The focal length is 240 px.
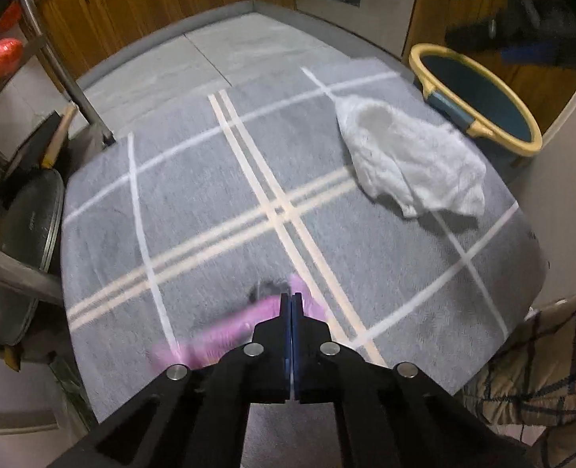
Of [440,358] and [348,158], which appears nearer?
[440,358]

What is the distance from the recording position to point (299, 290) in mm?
173

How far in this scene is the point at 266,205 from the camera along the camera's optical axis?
20.3cm

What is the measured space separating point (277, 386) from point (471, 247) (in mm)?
207

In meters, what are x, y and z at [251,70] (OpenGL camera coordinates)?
(-0.121, 0.540, -0.669)

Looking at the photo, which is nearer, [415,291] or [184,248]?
[415,291]

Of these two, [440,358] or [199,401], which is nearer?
[199,401]

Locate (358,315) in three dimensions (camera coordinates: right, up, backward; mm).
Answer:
(51, -58, -163)

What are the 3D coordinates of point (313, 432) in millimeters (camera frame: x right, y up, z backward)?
(17, -137, -128)

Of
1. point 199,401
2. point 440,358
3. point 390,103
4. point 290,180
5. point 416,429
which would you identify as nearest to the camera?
point 416,429

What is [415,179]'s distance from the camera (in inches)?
6.78

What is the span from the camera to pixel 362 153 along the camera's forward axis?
179 mm

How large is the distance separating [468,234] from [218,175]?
24.1cm

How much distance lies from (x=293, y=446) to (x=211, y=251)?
0.163m

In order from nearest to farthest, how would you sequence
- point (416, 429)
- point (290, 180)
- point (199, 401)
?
point (416, 429) < point (199, 401) < point (290, 180)

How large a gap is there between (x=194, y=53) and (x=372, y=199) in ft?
3.465

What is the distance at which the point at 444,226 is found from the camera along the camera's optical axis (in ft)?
0.611

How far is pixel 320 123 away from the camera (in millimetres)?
239

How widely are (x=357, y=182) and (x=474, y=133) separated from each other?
7.07 inches

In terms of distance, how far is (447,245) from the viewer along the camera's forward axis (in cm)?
17.9

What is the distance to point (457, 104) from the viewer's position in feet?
0.696

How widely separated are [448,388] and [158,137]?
0.381 metres

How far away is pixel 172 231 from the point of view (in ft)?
0.644
